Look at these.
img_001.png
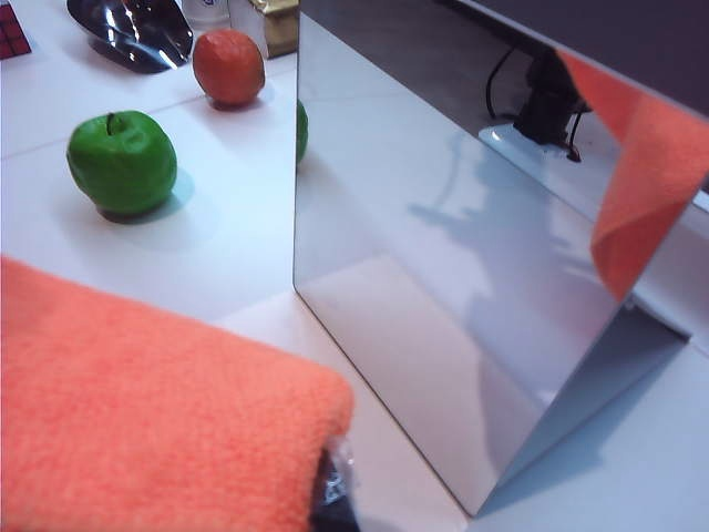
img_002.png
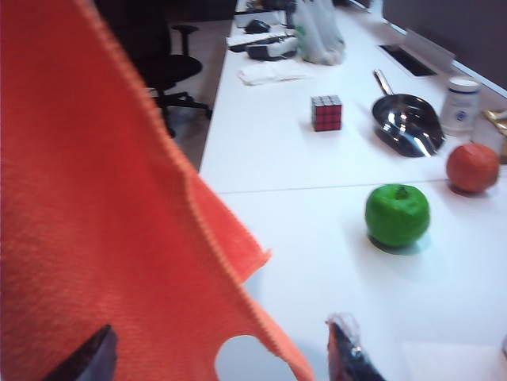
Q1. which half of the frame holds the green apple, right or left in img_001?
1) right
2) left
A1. 2)

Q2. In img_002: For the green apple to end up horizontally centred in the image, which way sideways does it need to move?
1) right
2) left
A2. 2)

